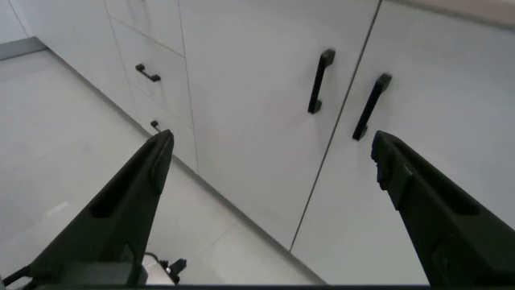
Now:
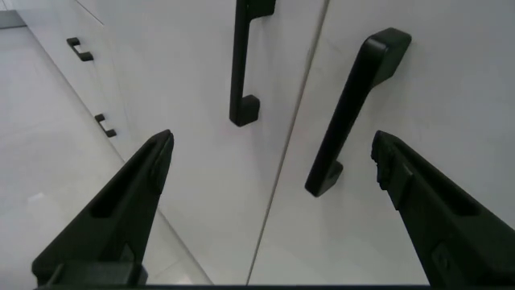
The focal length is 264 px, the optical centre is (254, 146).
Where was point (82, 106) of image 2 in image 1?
[122, 118]
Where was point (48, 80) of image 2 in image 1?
[82, 97]
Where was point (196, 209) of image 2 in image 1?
[261, 174]
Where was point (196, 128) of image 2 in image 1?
[272, 119]
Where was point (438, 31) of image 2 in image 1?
[397, 76]
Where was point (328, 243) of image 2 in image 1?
[360, 164]
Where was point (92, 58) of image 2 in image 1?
[159, 78]
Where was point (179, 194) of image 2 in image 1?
[244, 167]
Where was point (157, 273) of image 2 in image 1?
[218, 235]
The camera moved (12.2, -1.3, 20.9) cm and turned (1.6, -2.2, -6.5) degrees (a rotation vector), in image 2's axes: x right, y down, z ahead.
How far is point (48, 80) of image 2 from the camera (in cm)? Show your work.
In image 1: (82, 97)
Lens distortion: small
With the camera's turn undone = (82, 97) rotated by (-1.6, 2.2, 6.5) degrees = (103, 88)
Disparity in x = 103 - 48 = 55 px
Pixels from centre = 103 - 254 = -151 px
Depth = (focal length × move right - pixels from centre × move ahead) / disparity = (264 × 12.2 - (-151) × 20.9) / 55 = (3220.8 - (-3155.9)) / 55 = 6376.7 / 55 = 115.9 cm
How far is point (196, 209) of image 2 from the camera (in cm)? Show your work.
In image 1: (261, 174)
Lens distortion: small
With the camera's turn undone = (261, 174) rotated by (-1.6, 2.2, 6.5) degrees = (268, 183)
Disparity in x = 268 - 196 = 72 px
Pixels from centre = 268 - 254 = 14 px
Depth = (focal length × move right - pixels from centre × move ahead) / disparity = (264 × 12.2 - 14 × 20.9) / 72 = (3220.8 - 292.6) / 72 = 2928.2 / 72 = 40.7 cm
